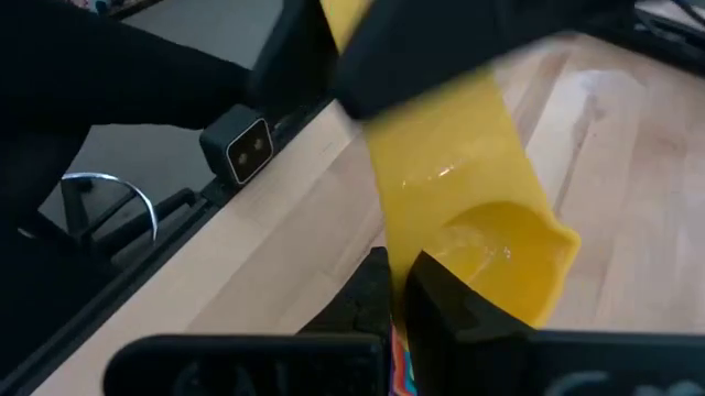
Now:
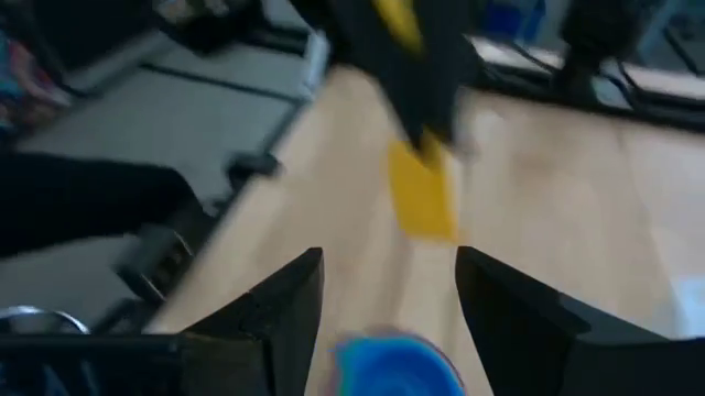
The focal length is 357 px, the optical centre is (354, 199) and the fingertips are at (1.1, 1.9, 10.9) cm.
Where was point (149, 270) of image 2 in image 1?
[230, 146]
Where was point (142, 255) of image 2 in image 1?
[227, 130]
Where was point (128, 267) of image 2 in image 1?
[211, 138]
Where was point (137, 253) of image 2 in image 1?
[222, 128]
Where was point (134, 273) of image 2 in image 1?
[217, 146]
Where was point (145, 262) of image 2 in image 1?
[229, 137]
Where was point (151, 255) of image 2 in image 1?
[235, 132]
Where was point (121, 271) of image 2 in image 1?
[204, 140]
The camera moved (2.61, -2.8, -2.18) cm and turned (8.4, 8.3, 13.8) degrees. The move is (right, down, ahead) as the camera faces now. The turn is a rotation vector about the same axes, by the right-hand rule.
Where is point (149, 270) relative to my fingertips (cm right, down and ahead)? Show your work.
In image 1: (230, 146)
Lens distortion: small
With the camera's turn undone = (230, 146) rotated by (-8.4, -8.3, -13.8) degrees = (166, 236)
Shift in y = 236 - 270 = -34 px
Pixels from centre = 236 - 199 = 37 px
Depth = (focal length · move down - pixels from centre · move ahead) / shift = (357 · (-2.8) - 37 · (-2.18)) / (-34) = (-999.6 - (-80.66)) / (-34) = -918.94 / (-34) = 27.0 cm
Right of the camera ≈ -15.7 cm
Down from the camera ≈ 5.4 cm
From the fingertips = (right, down, depth) - fingertips = (-15.7, 5.4, 27.0) - (1.1, 1.9, 10.9) = (-16.8, 3.5, 16.1) cm
Would the fingertips close on that exact spot? no
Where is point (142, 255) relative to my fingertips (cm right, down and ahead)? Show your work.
In image 1: (227, 130)
Lens distortion: small
With the camera's turn undone = (227, 130) rotated by (-8.4, -8.3, -13.8) degrees = (160, 220)
Shift in y = 220 - 255 = -35 px
Pixels from centre = 220 - 199 = 21 px
Depth = (focal length · move down - pixels from centre · move ahead) / shift = (357 · (-2.8) - 21 · (-2.18)) / (-35) = (-999.6 - (-45.78)) / (-35) = -953.82 / (-35) = 27.3 cm
Right of the camera ≈ -16.4 cm
Down from the camera ≈ 4.3 cm
From the fingertips = (right, down, depth) - fingertips = (-16.4, 4.3, 27.3) - (1.1, 1.9, 10.9) = (-17.5, 2.4, 16.4) cm
Would the fingertips close on that exact spot? no
